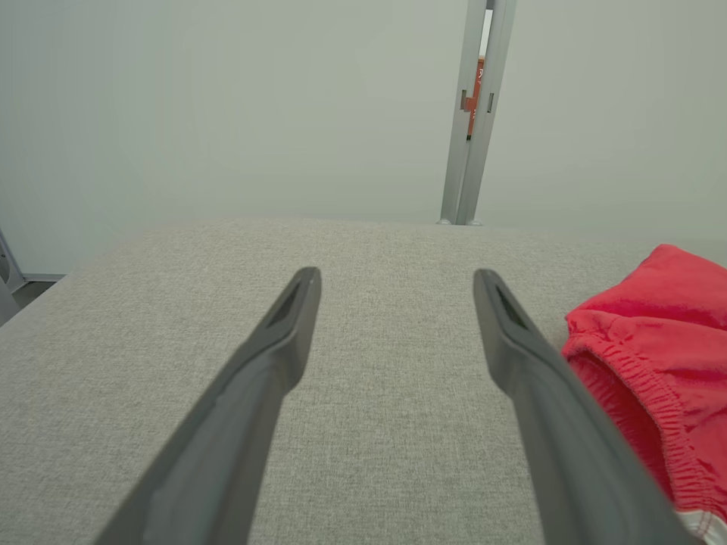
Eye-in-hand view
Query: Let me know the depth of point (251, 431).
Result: 6.6 cm
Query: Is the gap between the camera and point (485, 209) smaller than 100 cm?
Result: yes
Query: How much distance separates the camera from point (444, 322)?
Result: 29.7 cm
